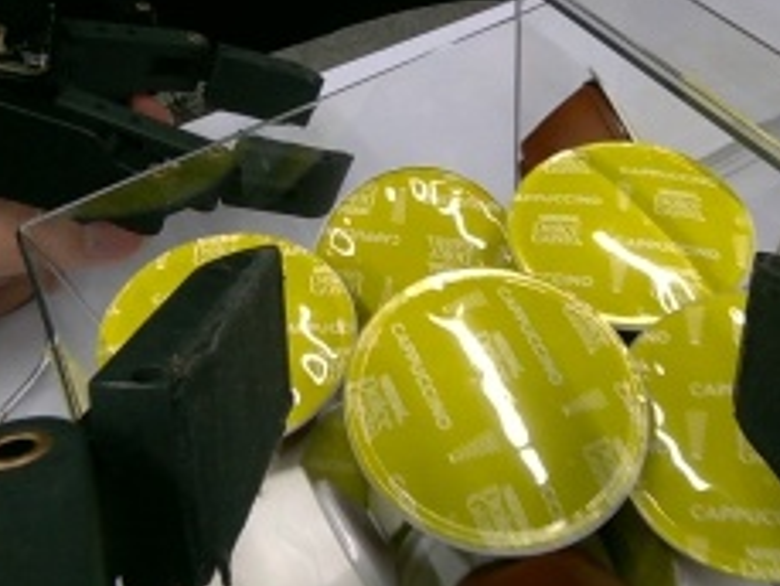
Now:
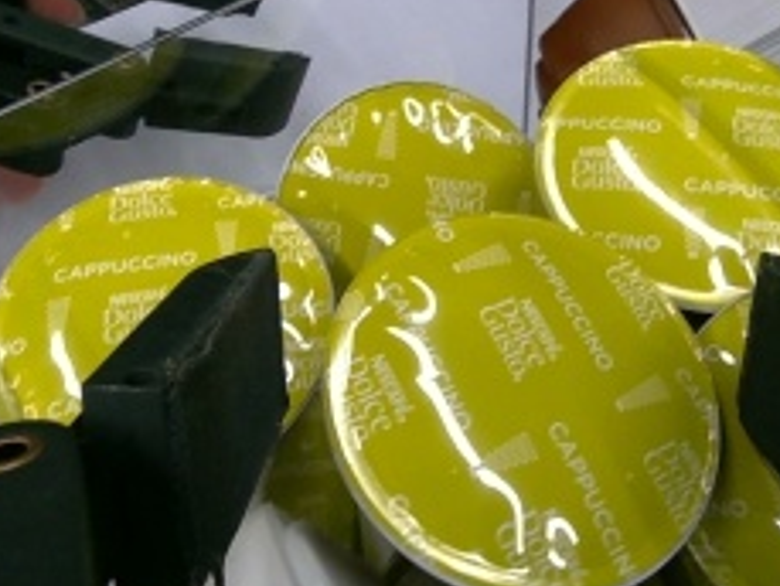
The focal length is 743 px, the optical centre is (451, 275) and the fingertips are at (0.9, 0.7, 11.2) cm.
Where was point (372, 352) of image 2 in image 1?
[380, 373]
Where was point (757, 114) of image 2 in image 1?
[674, 194]
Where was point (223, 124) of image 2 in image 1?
[281, 204]
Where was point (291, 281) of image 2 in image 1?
[322, 308]
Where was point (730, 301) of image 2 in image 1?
[654, 323]
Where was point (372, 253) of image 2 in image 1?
[386, 296]
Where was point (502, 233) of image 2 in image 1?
[482, 281]
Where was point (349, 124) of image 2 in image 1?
[370, 198]
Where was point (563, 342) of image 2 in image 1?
[524, 364]
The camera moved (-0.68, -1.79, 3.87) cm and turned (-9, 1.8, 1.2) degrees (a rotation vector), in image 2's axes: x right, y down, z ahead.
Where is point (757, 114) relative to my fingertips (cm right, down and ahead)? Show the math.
In image 1: (674, 194)
Lens distortion: small
Corrected for the turn = (674, 194) rotated by (9, -1.8, -1.2) degrees = (652, 70)
Shift in x = 652 - 757 = -105 px
Pixels from centre = 652 - 451 = 201 px
Depth = (focal length · move right - pixels from centre · move ahead) / shift = (743 · (-0.68) - 201 · 3.87) / (-105) = (-505.24 - 777.87) / (-105) = -1283.11 / (-105) = 12.2 cm
Right of the camera = (x - centre x) · depth / focal length = (757 - 451) · 12.2 / 743 = 5.0 cm
Down from the camera = (y - centre y) · depth / focal length = (114 - 275) · 12.2 / 743 = -2.6 cm
Offset = (right, down, depth) - fingertips = (5.0, -2.6, 12.2) - (0.9, 0.7, 11.2) = (4.1, -3.3, 1.0) cm
If I closed now, would that point be between the fingertips? no
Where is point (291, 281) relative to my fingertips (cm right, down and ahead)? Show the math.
In image 1: (322, 308)
Lens distortion: small
Corrected for the turn = (322, 308) rotated by (9, -1.8, -1.2) degrees = (297, 194)
Shift in y = 194 - 281 = -87 px
Pixels from centre = 194 - 275 = -81 px
Depth = (focal length · move down - pixels from centre · move ahead) / shift = (743 · (-1.79) - (-81) · 3.87) / (-87) = (-1329.97 - (-313.47)) / (-87) = -1016.5 / (-87) = 11.7 cm
Right of the camera = (x - centre x) · depth / focal length = (291 - 451) · 11.7 / 743 = -2.5 cm
Down from the camera = (y - centre y) · depth / focal length = (281 - 275) · 11.7 / 743 = 0.1 cm
Offset = (right, down, depth) - fingertips = (-2.5, 0.1, 11.7) - (0.9, 0.7, 11.2) = (-3.4, -0.6, 0.5) cm
If I closed now, would that point be between the fingertips? maybe
